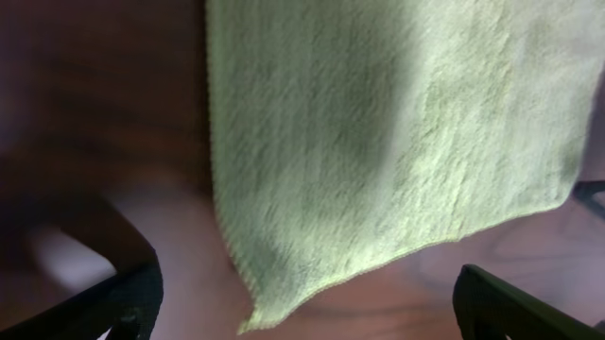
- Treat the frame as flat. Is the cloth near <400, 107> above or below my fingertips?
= above
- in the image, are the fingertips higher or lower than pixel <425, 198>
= lower
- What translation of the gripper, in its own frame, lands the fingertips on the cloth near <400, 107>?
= right by 4.3 cm, up by 3.8 cm, forward by 6.4 cm
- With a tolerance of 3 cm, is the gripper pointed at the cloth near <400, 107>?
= no
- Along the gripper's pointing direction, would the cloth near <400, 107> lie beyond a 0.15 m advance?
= no
